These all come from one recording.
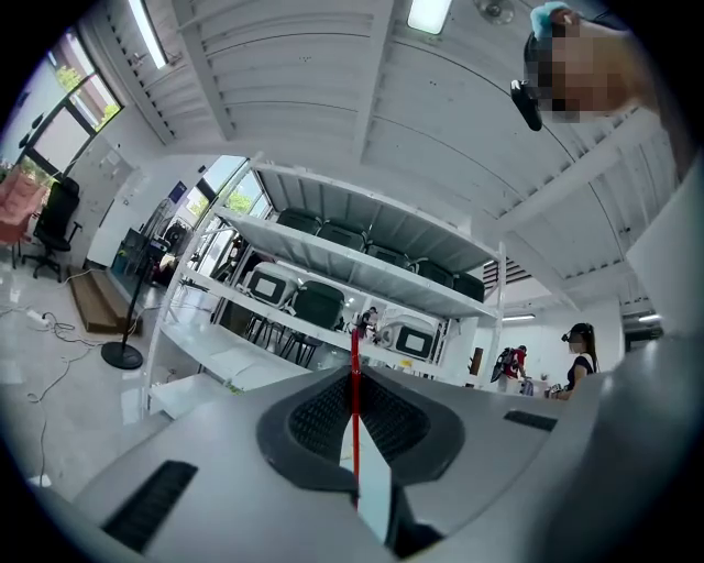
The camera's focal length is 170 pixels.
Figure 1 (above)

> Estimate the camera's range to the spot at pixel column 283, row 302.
36.4 inches.
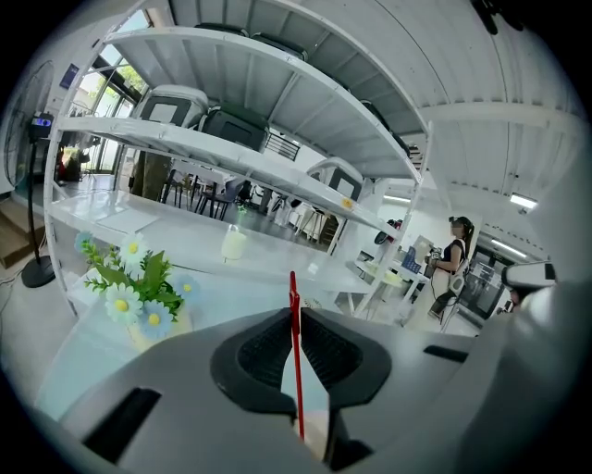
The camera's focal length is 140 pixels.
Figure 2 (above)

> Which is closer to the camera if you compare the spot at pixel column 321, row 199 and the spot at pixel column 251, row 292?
The spot at pixel column 251, row 292.
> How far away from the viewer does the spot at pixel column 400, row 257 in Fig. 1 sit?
40.8 inches.
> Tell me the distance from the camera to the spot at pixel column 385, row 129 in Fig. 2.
20.6 inches.
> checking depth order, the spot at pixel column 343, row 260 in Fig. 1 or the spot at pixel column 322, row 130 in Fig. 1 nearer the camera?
The spot at pixel column 343, row 260 in Fig. 1.
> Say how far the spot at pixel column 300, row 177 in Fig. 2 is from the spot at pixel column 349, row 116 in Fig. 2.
18.4 inches.
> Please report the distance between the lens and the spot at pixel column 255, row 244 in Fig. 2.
31.8 inches.
